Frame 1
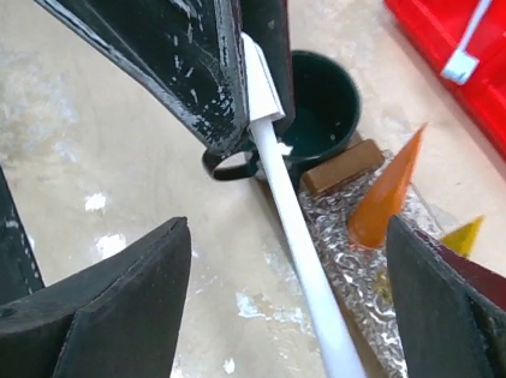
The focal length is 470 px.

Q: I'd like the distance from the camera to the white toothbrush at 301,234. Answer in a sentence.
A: The z-distance from the camera to the white toothbrush at 301,234 is 0.143 m.
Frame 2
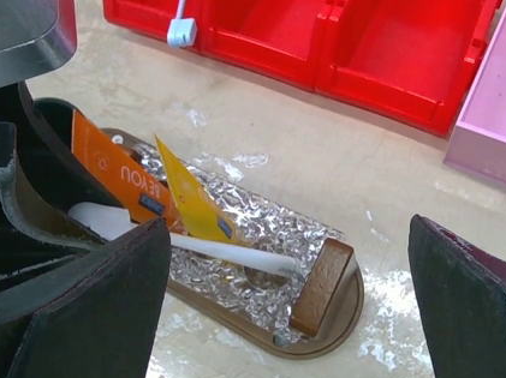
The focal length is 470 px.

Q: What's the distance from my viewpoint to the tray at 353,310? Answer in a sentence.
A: In this image, the depth of the tray at 353,310 is roughly 0.351 m.
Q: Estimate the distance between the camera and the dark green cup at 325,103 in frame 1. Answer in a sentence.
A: From the lens, the dark green cup at 325,103 in frame 1 is about 0.379 m away.
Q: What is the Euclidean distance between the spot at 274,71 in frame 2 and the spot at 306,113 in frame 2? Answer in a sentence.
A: Taking depth into account, the spot at 274,71 in frame 2 and the spot at 306,113 in frame 2 are 0.049 m apart.
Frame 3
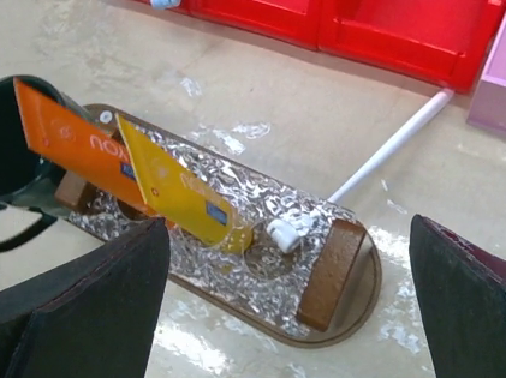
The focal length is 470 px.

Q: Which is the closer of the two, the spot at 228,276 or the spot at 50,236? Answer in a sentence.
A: Looking at the spot at 228,276 and the spot at 50,236, the camera sits closer to the spot at 228,276.
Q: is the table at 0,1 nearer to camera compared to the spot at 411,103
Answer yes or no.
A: no
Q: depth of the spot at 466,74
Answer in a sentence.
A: From the lens, the spot at 466,74 is about 0.319 m away.
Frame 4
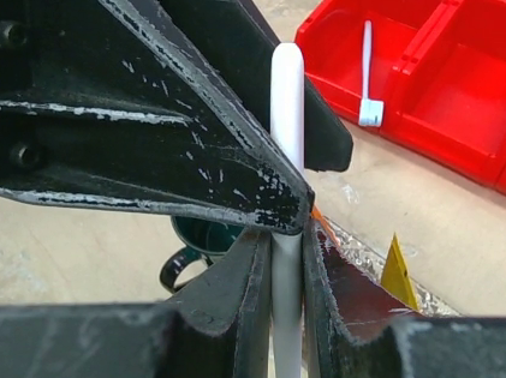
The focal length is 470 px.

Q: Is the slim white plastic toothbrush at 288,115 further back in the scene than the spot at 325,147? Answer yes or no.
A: no
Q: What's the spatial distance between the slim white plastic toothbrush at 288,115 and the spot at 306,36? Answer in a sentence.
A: Measured point to point, the slim white plastic toothbrush at 288,115 and the spot at 306,36 are 0.400 m apart.
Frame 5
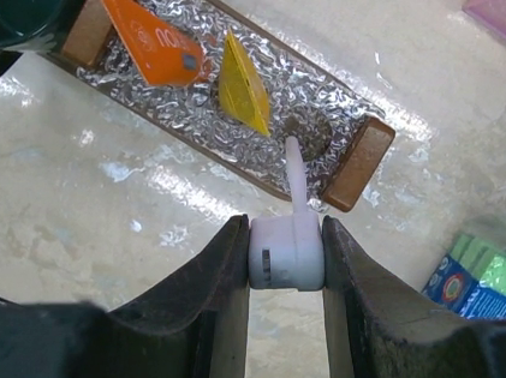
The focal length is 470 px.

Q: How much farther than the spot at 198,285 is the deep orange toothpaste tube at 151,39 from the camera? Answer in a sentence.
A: Seen from the camera, the deep orange toothpaste tube at 151,39 lies further off than the spot at 198,285 by about 0.120 m.
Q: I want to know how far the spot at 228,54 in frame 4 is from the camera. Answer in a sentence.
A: The spot at 228,54 in frame 4 lies at roughly 0.148 m from the camera.
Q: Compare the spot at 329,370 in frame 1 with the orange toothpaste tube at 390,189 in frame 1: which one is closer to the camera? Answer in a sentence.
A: Of the spot at 329,370 in frame 1 and the orange toothpaste tube at 390,189 in frame 1, the lower depth value goes to the spot at 329,370 in frame 1.
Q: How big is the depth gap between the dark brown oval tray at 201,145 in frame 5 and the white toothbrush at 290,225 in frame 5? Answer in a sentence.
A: Relative to the camera, the dark brown oval tray at 201,145 in frame 5 is deeper than the white toothbrush at 290,225 in frame 5 by 0.154 m.
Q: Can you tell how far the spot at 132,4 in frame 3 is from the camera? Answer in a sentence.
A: Relative to the camera, the spot at 132,4 in frame 3 sits at a depth of 0.467 m.
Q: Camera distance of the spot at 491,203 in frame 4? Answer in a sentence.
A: From the lens, the spot at 491,203 in frame 4 is about 0.437 m away.
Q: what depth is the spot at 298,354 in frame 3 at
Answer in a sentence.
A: By my estimate, the spot at 298,354 in frame 3 is 0.345 m from the camera.
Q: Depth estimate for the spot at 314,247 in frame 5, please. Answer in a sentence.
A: Along the camera's viewing axis, the spot at 314,247 in frame 5 is 0.132 m out.
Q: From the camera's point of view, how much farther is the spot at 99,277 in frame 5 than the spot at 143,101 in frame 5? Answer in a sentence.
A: The depth of the spot at 99,277 in frame 5 exceeds that of the spot at 143,101 in frame 5 by 0.122 m.
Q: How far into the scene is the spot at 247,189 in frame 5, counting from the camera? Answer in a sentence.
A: The camera is separated from the spot at 247,189 in frame 5 by 0.391 m.
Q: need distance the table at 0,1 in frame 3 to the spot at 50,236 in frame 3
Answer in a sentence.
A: The Euclidean distance from the table at 0,1 in frame 3 to the spot at 50,236 in frame 3 measures 0.274 m.
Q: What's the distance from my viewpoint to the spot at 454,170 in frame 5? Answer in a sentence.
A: The range from the camera to the spot at 454,170 in frame 5 is 0.389 m.
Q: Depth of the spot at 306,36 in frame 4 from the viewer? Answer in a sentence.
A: Measured from the camera, the spot at 306,36 in frame 4 is 0.490 m away.
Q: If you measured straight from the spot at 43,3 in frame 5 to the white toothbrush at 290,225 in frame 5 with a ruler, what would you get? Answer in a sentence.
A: Going straight from the spot at 43,3 in frame 5 to the white toothbrush at 290,225 in frame 5 covers 0.268 m.
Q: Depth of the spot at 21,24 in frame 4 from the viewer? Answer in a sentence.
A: From where the picture was taken, the spot at 21,24 in frame 4 is about 0.113 m away.
